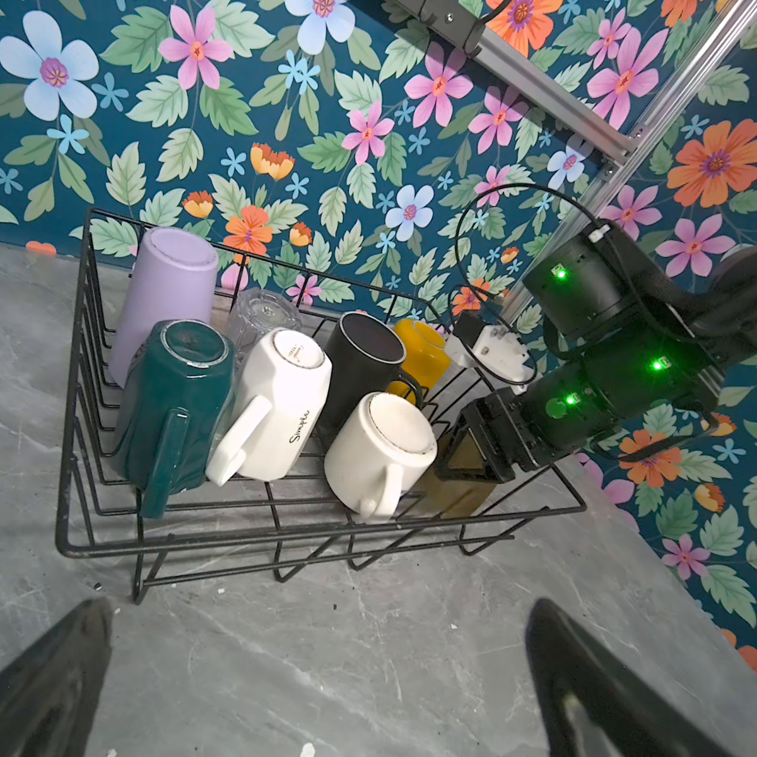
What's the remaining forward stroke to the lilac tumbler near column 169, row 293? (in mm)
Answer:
~273 millimeters
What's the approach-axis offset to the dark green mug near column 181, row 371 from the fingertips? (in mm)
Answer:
~191 millimeters
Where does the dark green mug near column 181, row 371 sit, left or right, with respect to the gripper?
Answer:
left
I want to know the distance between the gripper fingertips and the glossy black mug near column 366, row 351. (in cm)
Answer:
~33.9 centimeters
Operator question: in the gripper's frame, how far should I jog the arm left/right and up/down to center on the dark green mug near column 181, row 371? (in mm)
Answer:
left: 87 millimeters / down: 30 millimeters
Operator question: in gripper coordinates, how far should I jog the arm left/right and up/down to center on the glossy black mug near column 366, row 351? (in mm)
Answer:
right: 51 millimeters / down: 74 millimeters
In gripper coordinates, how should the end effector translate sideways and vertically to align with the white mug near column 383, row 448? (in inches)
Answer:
right: 2.3 inches / down: 4.7 inches
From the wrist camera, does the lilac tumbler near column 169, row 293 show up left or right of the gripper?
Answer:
left
